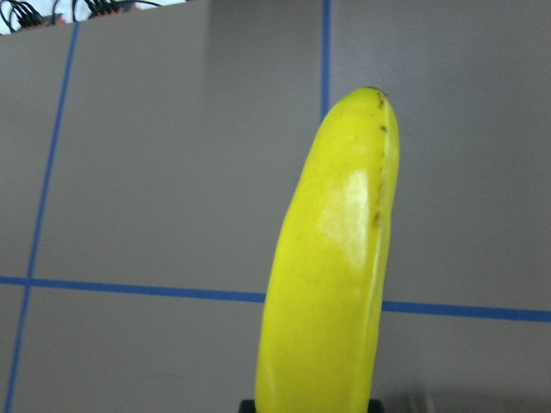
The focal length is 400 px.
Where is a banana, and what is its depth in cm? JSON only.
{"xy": [324, 297], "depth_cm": 12.8}
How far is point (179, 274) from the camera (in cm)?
48.3
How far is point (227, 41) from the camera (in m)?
0.536
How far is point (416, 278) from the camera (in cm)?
39.9
